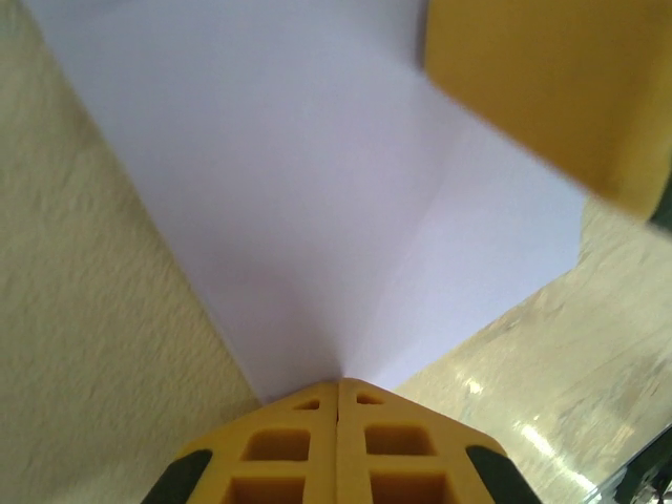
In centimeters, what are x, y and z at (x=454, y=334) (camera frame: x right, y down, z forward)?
(3.2, 2.2, 10.8)

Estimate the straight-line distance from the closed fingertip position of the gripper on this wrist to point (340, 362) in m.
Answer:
0.010

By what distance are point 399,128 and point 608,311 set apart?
131mm

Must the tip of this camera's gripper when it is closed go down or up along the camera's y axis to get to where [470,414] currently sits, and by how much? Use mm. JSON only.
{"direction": "down", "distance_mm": 20}

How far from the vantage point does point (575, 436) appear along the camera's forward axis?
0.204 meters

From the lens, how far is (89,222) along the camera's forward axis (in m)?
0.053

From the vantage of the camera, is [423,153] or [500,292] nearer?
[423,153]

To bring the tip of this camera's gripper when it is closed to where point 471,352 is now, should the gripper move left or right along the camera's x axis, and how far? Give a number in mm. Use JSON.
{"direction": "right", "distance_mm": 39}

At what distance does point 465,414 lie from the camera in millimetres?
132

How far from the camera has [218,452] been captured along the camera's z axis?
0.063 m

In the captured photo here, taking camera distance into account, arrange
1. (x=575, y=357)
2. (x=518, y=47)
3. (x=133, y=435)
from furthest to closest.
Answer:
(x=575, y=357) → (x=133, y=435) → (x=518, y=47)

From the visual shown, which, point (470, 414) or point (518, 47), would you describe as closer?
point (518, 47)

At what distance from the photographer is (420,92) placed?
0.070 metres

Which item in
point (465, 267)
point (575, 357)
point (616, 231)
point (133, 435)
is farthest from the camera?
point (575, 357)

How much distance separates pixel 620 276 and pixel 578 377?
0.049 m

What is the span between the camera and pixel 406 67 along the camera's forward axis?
66mm

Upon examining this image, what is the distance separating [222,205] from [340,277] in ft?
0.093

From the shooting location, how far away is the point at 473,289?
0.103 meters

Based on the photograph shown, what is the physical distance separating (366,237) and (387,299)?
1.8 cm

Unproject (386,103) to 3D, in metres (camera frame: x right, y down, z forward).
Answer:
(0.009, -0.024, 0.067)

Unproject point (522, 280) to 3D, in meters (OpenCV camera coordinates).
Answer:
(0.053, 0.009, 0.113)

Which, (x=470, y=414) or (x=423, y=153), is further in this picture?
(x=470, y=414)

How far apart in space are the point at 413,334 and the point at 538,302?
49 mm

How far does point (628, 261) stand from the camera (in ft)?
0.468

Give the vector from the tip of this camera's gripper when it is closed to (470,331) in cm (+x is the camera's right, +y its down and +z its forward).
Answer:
(3.7, -1.2, 1.7)

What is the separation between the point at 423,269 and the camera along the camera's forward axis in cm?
9.0

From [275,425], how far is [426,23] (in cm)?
7.1
